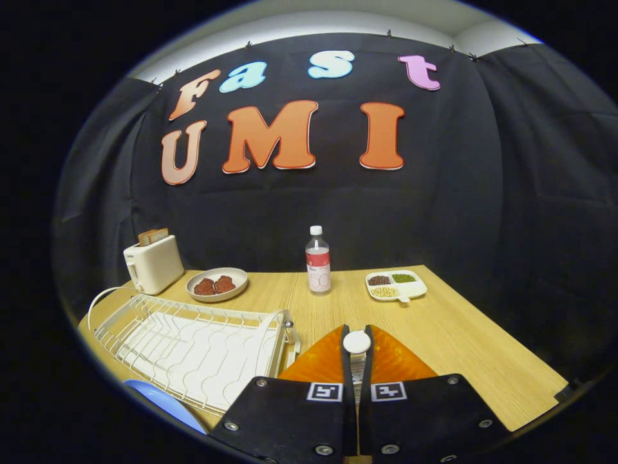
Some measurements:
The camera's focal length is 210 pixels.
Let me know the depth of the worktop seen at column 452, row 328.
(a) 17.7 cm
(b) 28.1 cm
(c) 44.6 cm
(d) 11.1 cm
b
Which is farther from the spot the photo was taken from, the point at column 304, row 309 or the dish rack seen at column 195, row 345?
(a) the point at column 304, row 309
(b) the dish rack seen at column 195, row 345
a
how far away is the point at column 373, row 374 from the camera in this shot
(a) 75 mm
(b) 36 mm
a
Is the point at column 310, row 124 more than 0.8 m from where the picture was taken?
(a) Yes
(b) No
b
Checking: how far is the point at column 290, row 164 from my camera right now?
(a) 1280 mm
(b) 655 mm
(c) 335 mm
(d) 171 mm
b
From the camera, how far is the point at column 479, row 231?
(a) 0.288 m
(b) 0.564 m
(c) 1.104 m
b
